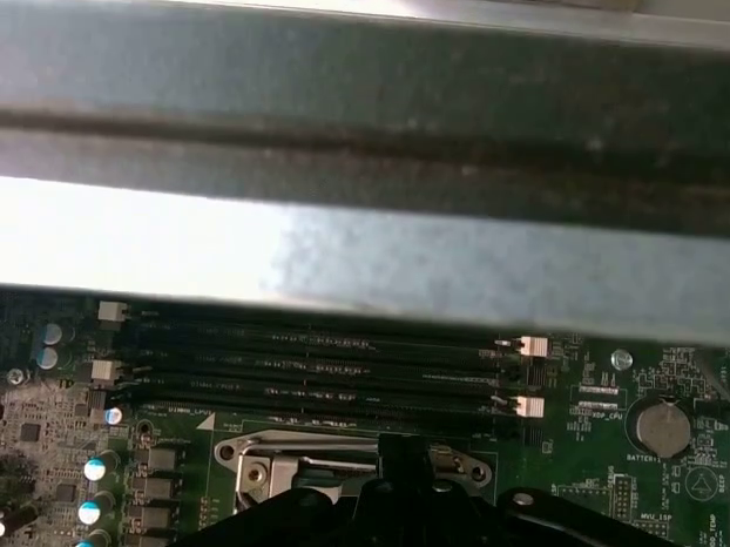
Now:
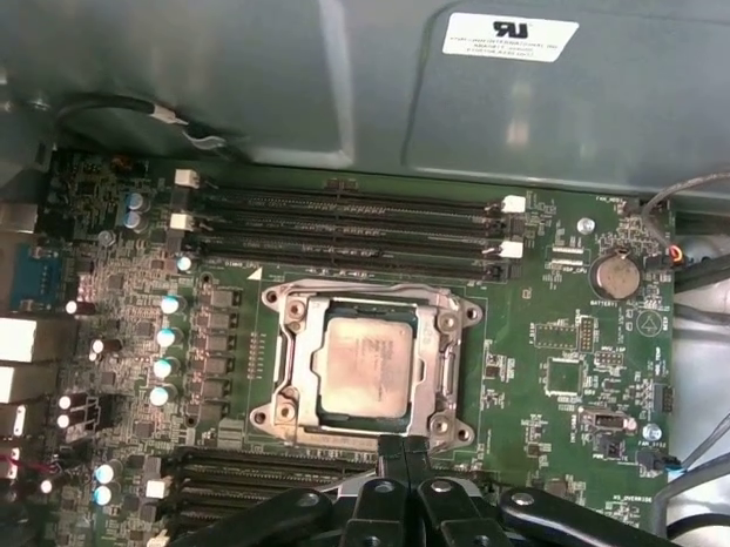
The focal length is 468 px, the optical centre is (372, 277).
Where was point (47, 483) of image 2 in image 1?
out of view
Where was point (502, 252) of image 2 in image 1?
[518, 408]
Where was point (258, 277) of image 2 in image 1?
[210, 426]
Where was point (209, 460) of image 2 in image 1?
out of view
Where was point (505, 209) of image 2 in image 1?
[522, 350]
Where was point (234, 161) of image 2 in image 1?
hidden
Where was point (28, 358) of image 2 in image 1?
out of view
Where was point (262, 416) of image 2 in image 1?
out of view
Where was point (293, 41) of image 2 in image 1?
hidden
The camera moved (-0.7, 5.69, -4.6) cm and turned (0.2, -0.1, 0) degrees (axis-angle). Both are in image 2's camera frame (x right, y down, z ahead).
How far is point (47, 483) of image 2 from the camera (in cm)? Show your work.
In image 1: out of view, so can't triangulate
Estimated depth ~ 20.0 cm
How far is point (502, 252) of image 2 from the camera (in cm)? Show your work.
In image 1: (518, 408)
Lens distortion: small
Corrected for the turn = (518, 408) rotated by (-0.2, 0.1, 0) degrees = (519, 410)
Disparity in y = 410 - 252 = 158 px
Pixels from centre = 410 - 277 = 133 px
Depth = (focal length * move down - pixels from centre * move ahead) / disparity = (468 * 5.69 - 133 * (-4.6)) / 158 = (2662.92 - (-611.8)) / 158 = 3274.72 / 158 = 20.7 cm
